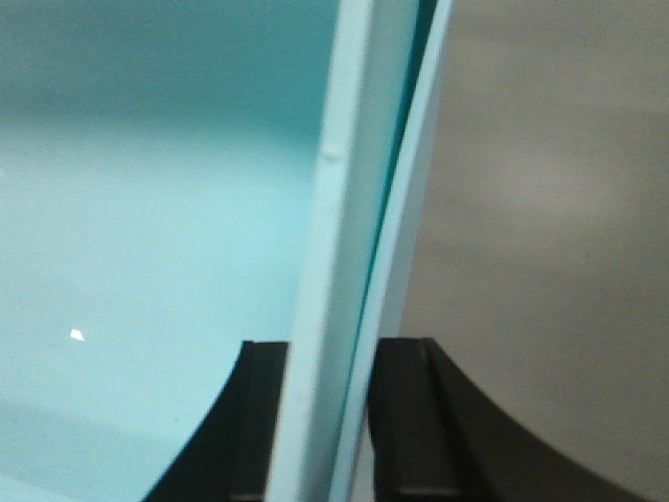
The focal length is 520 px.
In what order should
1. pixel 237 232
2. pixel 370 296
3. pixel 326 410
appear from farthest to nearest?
pixel 237 232 → pixel 370 296 → pixel 326 410

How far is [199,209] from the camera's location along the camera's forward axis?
0.194 meters

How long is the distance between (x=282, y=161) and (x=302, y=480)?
139 mm

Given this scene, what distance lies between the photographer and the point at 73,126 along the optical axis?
0.669 ft

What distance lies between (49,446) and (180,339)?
70 mm

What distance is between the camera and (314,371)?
7.6 cm

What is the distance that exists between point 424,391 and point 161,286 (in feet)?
0.428

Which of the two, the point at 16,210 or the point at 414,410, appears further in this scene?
the point at 16,210

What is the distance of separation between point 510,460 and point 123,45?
0.644 feet

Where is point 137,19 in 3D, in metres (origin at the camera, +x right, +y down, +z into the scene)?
(-0.075, -0.082, 0.199)

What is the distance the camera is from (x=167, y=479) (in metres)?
0.071

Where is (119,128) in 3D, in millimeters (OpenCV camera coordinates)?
(-82, -41, 201)

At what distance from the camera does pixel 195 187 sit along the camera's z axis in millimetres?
195

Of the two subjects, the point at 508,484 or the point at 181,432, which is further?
the point at 181,432

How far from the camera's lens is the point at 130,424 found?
7.86 inches

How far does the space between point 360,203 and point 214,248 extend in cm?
10.9

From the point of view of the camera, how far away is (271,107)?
19.8 centimetres

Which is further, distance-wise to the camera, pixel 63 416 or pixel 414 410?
pixel 63 416

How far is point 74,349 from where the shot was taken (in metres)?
0.203

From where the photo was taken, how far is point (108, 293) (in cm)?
19.9

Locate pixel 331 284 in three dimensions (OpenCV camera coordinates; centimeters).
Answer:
(0.0, 0.8, 8.0)

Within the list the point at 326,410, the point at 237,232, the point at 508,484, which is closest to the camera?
the point at 508,484

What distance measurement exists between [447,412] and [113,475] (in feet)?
0.552
